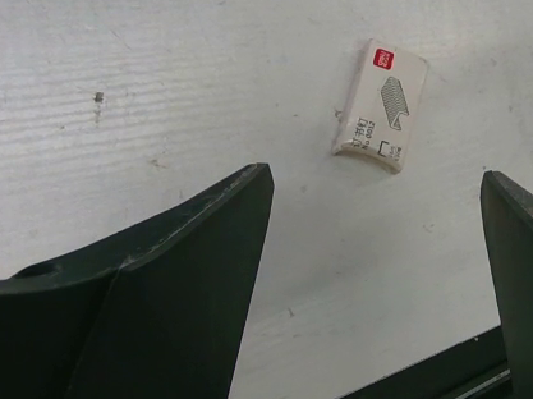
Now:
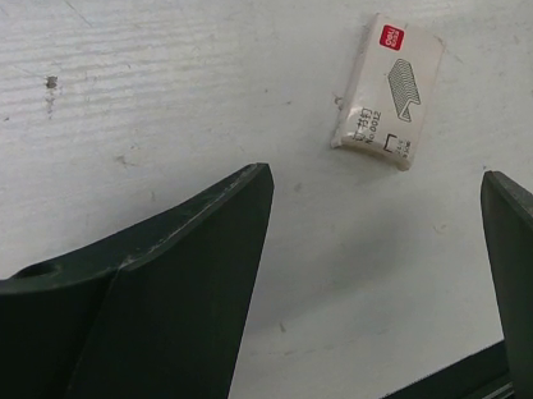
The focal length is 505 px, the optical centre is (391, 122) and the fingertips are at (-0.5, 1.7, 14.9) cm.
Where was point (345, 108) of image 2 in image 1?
[344, 119]
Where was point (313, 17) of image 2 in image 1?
[316, 42]
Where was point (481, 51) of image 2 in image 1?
[462, 72]
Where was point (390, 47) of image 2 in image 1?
[382, 67]
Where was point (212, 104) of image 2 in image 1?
[231, 116]
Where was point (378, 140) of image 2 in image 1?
[373, 145]
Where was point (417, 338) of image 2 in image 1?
[411, 326]
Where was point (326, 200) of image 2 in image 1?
[329, 200]
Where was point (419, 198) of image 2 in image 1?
[410, 199]
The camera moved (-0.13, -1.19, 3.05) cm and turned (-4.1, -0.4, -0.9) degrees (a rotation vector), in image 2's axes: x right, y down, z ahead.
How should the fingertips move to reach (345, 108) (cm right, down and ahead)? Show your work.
Same point in image 1: (344, 119)
Lens distortion: small
Corrected for the turn = (344, 119) rotated by (4.1, 0.4, 0.9) degrees = (348, 82)
Parallax in y = 82 − 108 = -26 px
Pixels from centre = 82 − 122 = -40 px
Depth = (focal length × move down − pixels from centre × move ahead) ÷ parallax = (505 × (-1.19) − (-40) × 3.05) ÷ (-26) = (-600.95 − (-122)) ÷ (-26) = -478.95 ÷ (-26) = 18.4 cm
Right of the camera = (x − centre x) × depth ÷ focal length = (345 − 391) × 18.4 ÷ 505 = -1.7 cm
Down from the camera = (y − centre y) × depth ÷ focal length = (108 − 122) × 18.4 ÷ 505 = -0.5 cm
Offset = (right, down, depth) − fingertips = (-1.7, -0.5, 18.4) − (-0.5, 1.7, 14.9) = (-1.2, -2.2, 3.5) cm
Would the fingertips close on that exact spot? no
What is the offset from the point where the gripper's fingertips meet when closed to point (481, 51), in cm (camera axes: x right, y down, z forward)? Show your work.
Same point in image 1: (462, 72)
Lens distortion: small
Corrected for the turn = (462, 72) rotated by (4.1, 0.4, 0.9) degrees = (467, 36)
Parallax in y = 36 − 51 = -15 px
Pixels from centre = 36 − 122 = -86 px
Depth = (focal length × move down − pixels from centre × move ahead) ÷ parallax = (505 × (-1.19) − (-86) × 3.05) ÷ (-15) = (-600.95 − (-262.3)) ÷ (-15) = -338.65 ÷ (-15) = 22.6 cm
Right of the camera = (x − centre x) × depth ÷ focal length = (481 − 391) × 22.6 ÷ 505 = 4.0 cm
Down from the camera = (y − centre y) × depth ÷ focal length = (51 − 122) × 22.6 ÷ 505 = -3.2 cm
Offset = (right, down, depth) − fingertips = (4.0, -3.2, 22.6) − (-0.5, 1.7, 14.9) = (4.5, -4.9, 7.7) cm
Would the fingertips close on that exact spot? no
